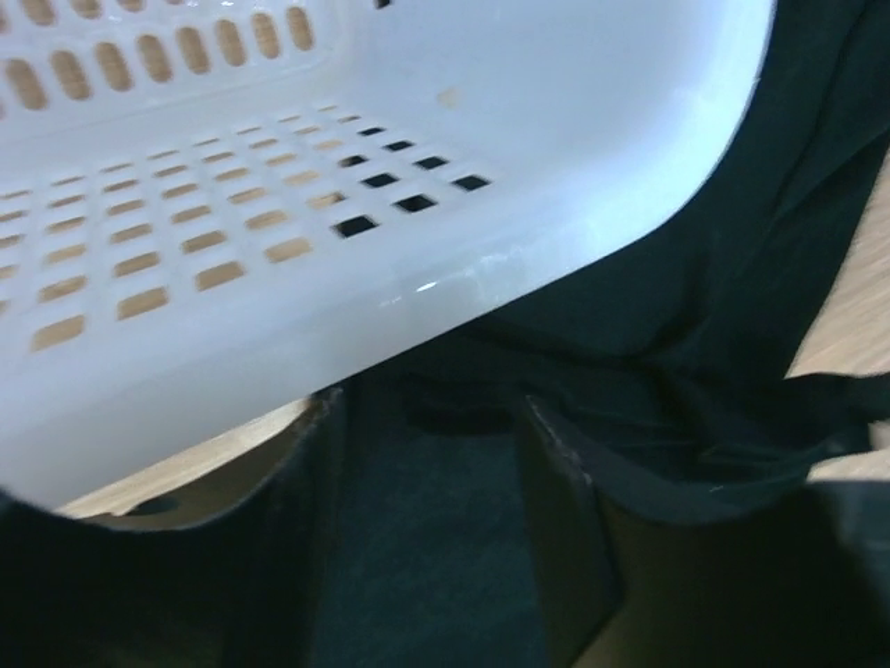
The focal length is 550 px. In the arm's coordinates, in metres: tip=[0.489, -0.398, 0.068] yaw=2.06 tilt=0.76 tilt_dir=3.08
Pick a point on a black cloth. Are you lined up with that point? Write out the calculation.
Black cloth: pixel (668, 362)
Spot straight below the gripper: (385, 367)
Error right in the image ~ 0.131 m
Error up in the image ~ -0.015 m
Image right, in the arm's axes = (cos(yaw), sin(yaw)) = (cos(2.06), sin(2.06)) = (-0.470, 0.883)
Image up, in the arm's axes = (-sin(yaw), cos(yaw)) = (-0.883, -0.470)
Move = error right * image right + error up * image up = 0.131 * (-0.470, 0.883) + (-0.015) * (-0.883, -0.470) = (-0.048, 0.123) m
Goal = tip + move = (0.489, -0.398) + (-0.048, 0.123) = (0.441, -0.275) m
Length of the move = sqrt((-0.048)**2 + 0.123**2) = 0.132 m
Lined up (within 0.02 m)? 0.132 >= 0.02, so no
